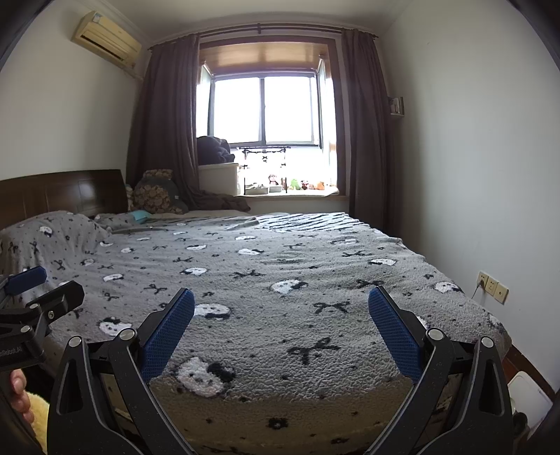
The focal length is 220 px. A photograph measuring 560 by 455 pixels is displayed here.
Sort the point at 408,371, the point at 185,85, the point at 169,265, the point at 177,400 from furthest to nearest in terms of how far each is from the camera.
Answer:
1. the point at 185,85
2. the point at 169,265
3. the point at 177,400
4. the point at 408,371

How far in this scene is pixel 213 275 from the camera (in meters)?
0.62

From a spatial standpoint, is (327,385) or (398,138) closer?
(327,385)

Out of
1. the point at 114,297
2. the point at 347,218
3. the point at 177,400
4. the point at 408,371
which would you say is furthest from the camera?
the point at 347,218

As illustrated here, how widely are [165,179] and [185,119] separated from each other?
22.77 inches

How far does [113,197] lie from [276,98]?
7.198ft

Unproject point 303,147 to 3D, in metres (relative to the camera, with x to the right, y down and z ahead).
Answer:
(0.297, -1.017, 2.503)

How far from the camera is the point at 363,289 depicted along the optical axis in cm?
51.3

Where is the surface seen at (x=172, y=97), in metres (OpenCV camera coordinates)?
(-0.997, -1.235, 1.542)

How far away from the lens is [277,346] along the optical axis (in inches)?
12.99

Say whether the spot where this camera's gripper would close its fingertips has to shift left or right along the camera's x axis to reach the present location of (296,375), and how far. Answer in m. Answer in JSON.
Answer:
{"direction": "right", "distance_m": 0.025}

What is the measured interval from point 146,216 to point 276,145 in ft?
5.61

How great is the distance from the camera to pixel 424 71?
1045 mm

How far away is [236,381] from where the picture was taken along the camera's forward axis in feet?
0.85

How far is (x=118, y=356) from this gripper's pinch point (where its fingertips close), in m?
0.10

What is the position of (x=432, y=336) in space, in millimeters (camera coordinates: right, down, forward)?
(61, 42, 62)

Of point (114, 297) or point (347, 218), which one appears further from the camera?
point (347, 218)

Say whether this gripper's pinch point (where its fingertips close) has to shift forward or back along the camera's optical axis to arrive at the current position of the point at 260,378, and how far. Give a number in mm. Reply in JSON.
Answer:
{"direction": "forward", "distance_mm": 136}

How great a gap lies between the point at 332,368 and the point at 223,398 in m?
0.17

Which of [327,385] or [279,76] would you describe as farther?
[279,76]

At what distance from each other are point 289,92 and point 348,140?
1.23 metres

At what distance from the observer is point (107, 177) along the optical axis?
138.5 cm

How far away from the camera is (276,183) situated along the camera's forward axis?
2.55m

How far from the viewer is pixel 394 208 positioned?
1.77 meters

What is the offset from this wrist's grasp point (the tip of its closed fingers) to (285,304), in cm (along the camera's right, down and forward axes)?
(1.2, 13.2, 34.3)

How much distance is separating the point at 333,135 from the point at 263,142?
0.91 m

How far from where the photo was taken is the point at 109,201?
4.551 ft
